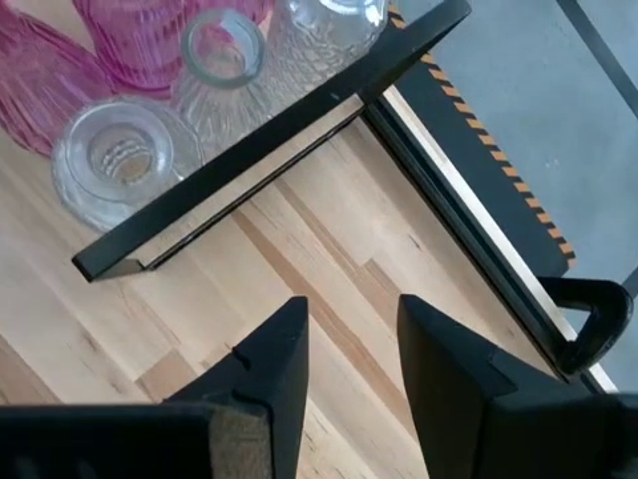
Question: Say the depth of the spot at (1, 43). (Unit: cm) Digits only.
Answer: 17.3

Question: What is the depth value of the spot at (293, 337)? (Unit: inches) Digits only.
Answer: 3.1

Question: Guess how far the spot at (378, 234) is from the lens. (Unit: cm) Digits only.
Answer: 37.2

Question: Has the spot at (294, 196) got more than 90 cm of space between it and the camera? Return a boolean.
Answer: false

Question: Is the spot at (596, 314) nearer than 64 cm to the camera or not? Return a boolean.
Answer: true

